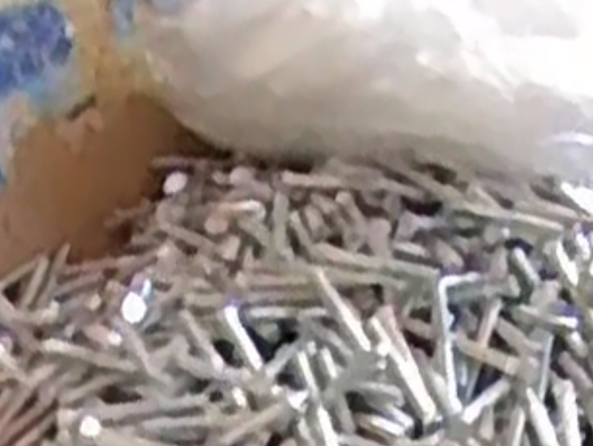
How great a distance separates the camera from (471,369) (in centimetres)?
60.7

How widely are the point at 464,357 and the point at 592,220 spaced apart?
9.8cm

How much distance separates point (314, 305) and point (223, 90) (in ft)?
0.46

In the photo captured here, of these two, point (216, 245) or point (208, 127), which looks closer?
point (216, 245)

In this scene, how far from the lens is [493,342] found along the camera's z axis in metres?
0.62

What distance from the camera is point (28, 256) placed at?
67.6cm

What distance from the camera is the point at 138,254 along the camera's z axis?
68.0cm

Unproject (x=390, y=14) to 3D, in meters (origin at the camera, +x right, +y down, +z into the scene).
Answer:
(0.042, -0.094, 0.644)

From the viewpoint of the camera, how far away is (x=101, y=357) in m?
0.58

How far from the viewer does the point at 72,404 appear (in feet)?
1.85

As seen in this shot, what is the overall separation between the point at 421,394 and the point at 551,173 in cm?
14.8

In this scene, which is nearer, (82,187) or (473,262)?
(473,262)

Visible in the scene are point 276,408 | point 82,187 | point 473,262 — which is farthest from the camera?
point 82,187

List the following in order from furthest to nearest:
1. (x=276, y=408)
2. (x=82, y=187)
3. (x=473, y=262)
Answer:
(x=82, y=187) > (x=473, y=262) > (x=276, y=408)

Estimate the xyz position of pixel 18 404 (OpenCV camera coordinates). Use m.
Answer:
(-0.113, 0.074, 0.593)

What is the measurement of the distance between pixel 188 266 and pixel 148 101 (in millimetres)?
109

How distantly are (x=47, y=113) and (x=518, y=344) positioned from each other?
24.4 centimetres

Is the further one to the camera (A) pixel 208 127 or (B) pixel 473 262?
(A) pixel 208 127

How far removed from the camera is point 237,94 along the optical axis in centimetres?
69.3

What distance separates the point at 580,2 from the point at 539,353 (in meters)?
0.18

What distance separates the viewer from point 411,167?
2.203ft

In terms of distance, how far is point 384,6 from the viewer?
643mm

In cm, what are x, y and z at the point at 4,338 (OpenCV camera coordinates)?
(-12.1, 4.8, 60.7)
